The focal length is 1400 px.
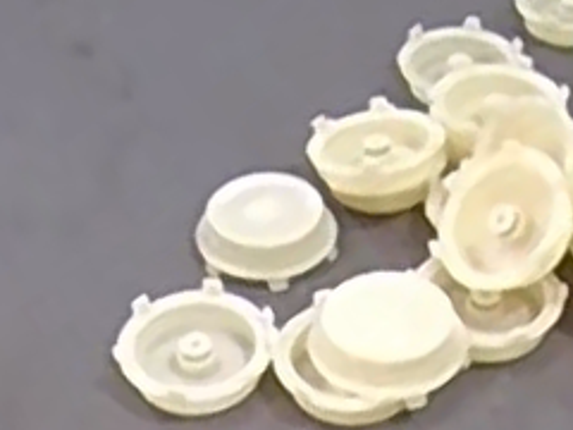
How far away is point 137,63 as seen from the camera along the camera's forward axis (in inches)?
28.30

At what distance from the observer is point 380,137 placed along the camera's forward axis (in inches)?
24.25

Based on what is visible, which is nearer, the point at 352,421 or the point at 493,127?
the point at 352,421

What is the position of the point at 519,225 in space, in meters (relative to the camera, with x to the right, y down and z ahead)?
(0.091, 0.004, 0.549)

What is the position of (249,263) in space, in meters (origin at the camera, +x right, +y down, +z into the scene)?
(-0.015, 0.020, 0.583)

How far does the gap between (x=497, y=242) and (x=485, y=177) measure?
0.094ft

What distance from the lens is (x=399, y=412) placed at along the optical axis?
0.52 m

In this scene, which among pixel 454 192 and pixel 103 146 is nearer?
pixel 454 192

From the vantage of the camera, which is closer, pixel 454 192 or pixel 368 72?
pixel 454 192

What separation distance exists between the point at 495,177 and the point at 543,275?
0.04m

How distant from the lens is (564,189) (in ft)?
1.78

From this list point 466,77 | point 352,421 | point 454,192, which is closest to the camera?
point 352,421

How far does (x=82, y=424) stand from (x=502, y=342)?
16.2 centimetres

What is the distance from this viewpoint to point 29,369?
546 mm

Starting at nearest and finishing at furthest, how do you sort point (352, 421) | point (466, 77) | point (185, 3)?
point (352, 421), point (466, 77), point (185, 3)

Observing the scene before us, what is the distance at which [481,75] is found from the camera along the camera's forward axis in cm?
64.4

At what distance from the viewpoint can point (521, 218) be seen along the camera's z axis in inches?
21.56

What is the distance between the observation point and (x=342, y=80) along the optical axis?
678 mm

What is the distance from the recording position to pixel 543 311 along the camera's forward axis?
54.2cm

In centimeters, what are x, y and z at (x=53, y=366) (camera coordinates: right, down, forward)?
(-9.0, 5.9, 54.4)
